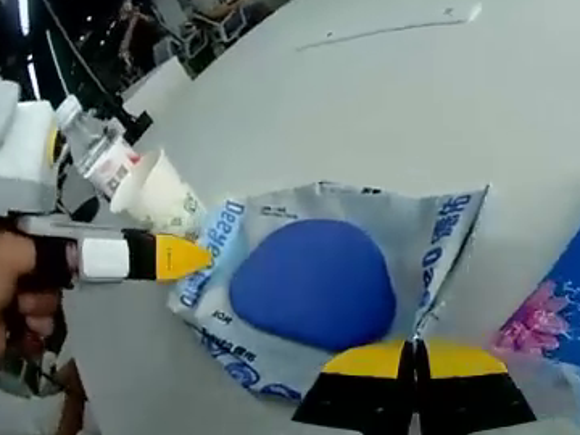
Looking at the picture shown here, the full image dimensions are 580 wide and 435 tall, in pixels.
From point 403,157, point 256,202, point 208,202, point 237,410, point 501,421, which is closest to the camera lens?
point 501,421

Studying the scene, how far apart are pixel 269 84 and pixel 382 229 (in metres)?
0.388

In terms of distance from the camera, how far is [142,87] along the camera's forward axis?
2093 mm

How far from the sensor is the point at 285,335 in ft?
0.635

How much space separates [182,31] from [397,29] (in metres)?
4.574

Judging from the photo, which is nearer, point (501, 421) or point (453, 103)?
point (501, 421)

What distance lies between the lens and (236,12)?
3522 mm

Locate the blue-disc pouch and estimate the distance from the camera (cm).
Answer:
[324, 282], 19.5 cm

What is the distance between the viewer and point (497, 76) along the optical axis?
0.777 ft

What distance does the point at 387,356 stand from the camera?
0.097 m

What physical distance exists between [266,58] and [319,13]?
195 millimetres

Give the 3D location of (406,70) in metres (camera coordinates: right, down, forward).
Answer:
(0.116, -0.156, 0.319)

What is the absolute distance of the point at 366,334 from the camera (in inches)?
6.43

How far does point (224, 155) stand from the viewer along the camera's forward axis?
16.66 inches

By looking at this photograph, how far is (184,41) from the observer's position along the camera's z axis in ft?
12.674

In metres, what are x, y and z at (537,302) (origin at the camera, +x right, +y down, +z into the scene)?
(0.096, 0.038, 0.108)

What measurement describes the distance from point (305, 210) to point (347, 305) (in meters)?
0.083

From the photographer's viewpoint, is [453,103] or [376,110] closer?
[453,103]
